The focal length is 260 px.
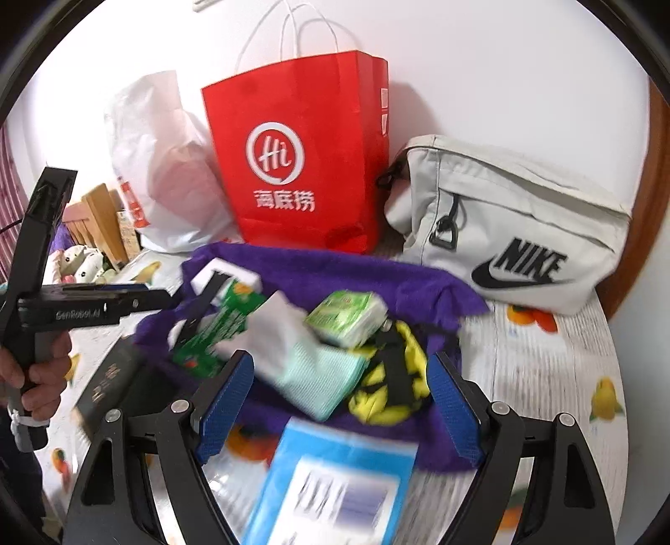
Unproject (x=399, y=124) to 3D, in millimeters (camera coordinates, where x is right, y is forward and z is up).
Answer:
(87, 320, 235)

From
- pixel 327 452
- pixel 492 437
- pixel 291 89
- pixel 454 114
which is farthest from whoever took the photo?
pixel 454 114

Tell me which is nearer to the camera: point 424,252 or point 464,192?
point 464,192

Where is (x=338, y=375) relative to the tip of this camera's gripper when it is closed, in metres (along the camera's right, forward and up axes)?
(-0.002, 0.071, -0.036)

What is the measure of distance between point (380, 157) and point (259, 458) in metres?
0.362

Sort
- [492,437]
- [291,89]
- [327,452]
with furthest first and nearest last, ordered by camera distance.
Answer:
[291,89], [327,452], [492,437]

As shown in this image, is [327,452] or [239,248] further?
[239,248]

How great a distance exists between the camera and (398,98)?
0.963ft

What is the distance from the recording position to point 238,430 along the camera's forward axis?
0.200 metres

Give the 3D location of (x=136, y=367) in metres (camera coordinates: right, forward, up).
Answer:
(-0.196, 0.181, -0.079)

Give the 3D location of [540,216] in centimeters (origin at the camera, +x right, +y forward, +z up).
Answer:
(21.9, 21.2, 7.5)

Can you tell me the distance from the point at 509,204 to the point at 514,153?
104 millimetres

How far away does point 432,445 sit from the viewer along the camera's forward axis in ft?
0.508

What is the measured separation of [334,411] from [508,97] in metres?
0.444

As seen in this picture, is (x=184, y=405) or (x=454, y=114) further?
(x=454, y=114)

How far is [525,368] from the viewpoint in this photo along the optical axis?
0.723 feet

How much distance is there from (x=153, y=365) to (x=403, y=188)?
35.1 cm

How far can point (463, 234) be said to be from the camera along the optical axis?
25.9 cm

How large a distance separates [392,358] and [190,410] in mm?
170

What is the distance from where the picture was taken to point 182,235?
0.373 m

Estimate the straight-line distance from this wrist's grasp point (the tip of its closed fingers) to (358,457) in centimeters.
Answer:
7.1

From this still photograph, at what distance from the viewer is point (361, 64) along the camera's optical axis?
0.634ft

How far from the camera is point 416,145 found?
249 millimetres

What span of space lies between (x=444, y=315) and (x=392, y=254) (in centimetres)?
15.5

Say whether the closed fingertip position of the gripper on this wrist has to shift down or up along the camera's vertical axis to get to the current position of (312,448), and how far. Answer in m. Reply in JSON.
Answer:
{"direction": "down", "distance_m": 0.067}

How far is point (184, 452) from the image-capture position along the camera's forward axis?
0.160 feet

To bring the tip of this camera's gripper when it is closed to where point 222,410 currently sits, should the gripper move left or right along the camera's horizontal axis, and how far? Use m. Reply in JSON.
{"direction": "left", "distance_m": 0.042}
